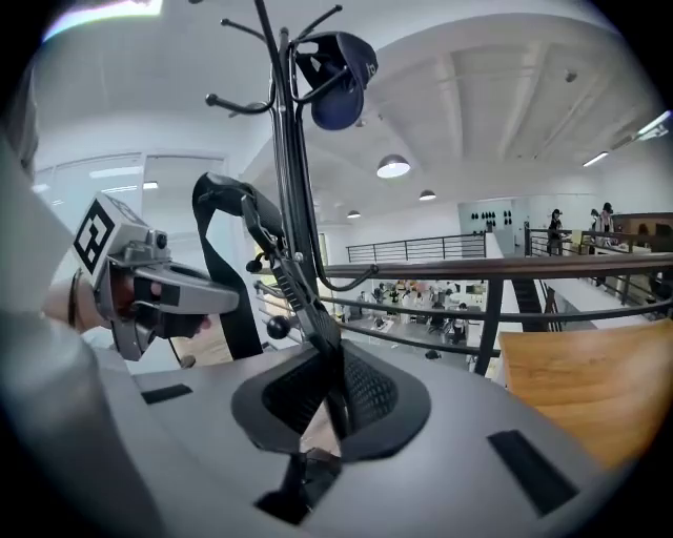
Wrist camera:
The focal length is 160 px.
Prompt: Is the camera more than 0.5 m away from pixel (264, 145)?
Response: Yep

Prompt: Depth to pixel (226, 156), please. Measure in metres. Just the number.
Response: 1.39

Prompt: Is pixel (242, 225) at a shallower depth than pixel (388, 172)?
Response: Yep

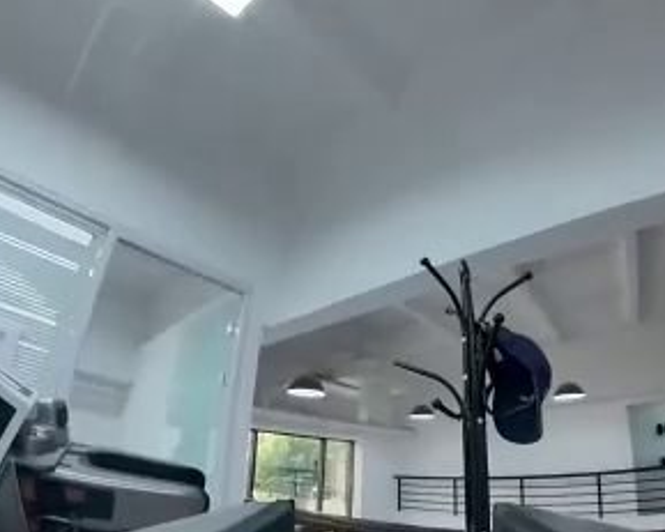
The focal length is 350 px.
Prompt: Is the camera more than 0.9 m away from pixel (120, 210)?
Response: Yep

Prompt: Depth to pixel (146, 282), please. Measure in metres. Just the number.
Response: 2.13

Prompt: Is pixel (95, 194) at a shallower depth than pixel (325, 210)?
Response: Yep

